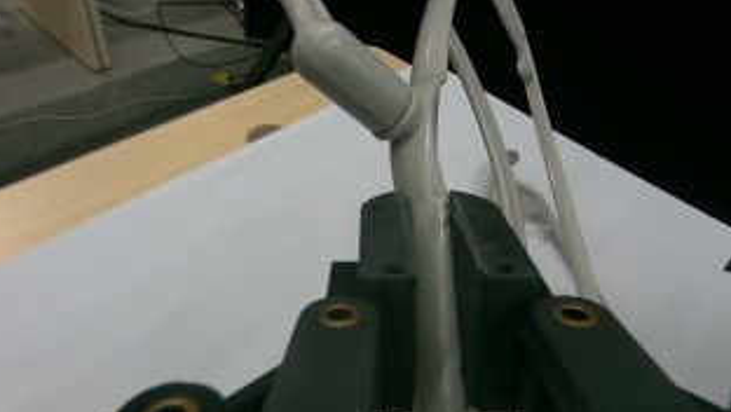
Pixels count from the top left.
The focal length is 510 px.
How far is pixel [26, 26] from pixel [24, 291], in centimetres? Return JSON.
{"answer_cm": 192.5}
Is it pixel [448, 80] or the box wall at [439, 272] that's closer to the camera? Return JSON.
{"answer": null}
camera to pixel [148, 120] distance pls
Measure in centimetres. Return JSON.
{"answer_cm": 158.6}
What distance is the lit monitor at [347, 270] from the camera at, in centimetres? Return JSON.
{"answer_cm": null}
